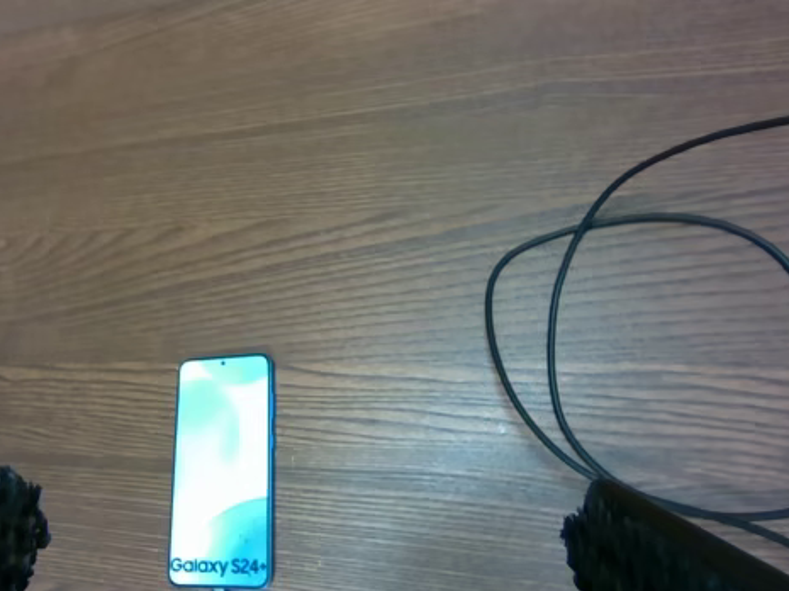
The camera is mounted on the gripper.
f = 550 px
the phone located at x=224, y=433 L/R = left
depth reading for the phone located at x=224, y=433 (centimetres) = 39.7
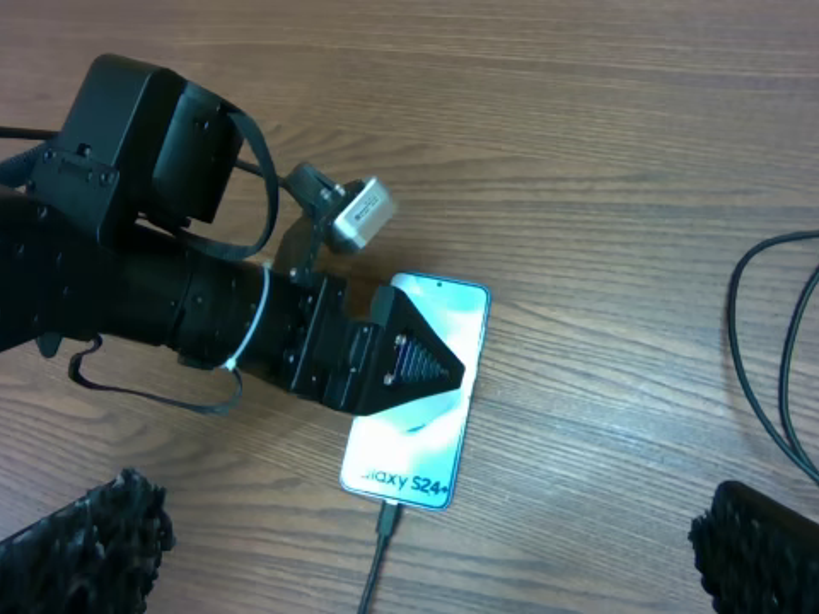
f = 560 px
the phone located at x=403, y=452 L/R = left
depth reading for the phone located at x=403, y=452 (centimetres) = 38.2
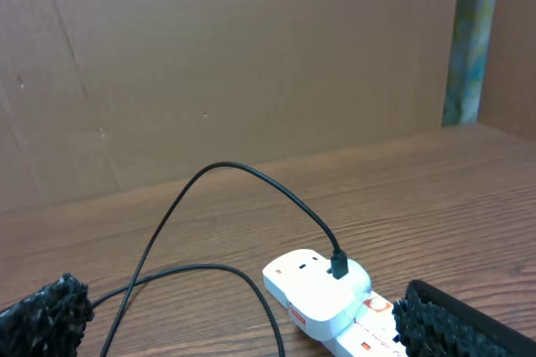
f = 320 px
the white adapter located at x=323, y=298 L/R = right
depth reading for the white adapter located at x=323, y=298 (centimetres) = 25.1
